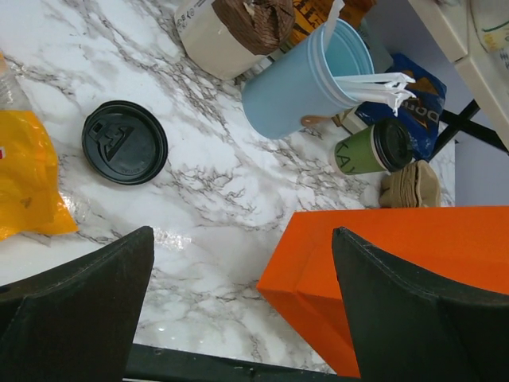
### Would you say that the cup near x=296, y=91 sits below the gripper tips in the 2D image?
No.

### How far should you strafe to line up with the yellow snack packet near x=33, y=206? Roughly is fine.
It's 0.17 m to the left.

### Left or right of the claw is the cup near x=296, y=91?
The answer is right.

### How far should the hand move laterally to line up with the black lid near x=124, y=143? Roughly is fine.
Looks like 0.14 m to the left.

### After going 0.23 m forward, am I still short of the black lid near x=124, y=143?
no

